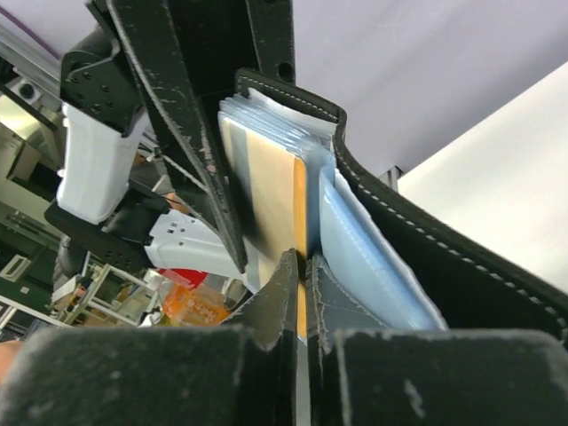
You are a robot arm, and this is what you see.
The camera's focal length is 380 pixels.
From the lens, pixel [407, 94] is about 24.5 in away.
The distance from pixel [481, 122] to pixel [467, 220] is 7.4 in.
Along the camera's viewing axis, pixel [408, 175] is 26.0 in out.
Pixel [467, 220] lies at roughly 19.3 in from the camera.
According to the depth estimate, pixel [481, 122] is 22.8 in from the camera.
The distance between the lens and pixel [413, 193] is 24.4 in.
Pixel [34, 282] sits 171.1 in from the camera.
